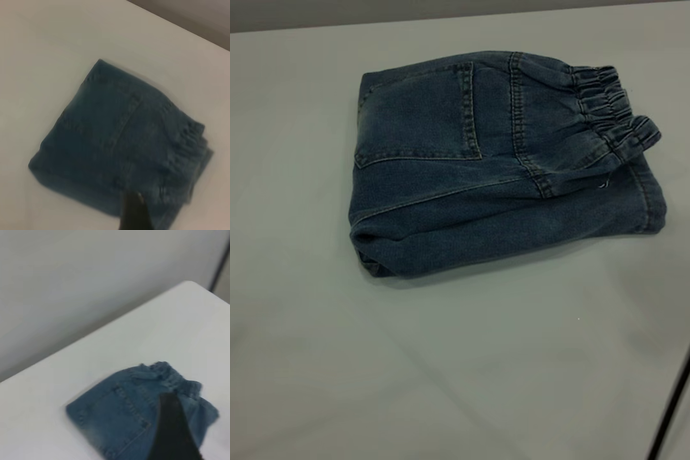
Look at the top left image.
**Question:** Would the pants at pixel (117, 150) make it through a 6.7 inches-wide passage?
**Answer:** No

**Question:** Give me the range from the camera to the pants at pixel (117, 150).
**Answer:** ~55.9 centimetres

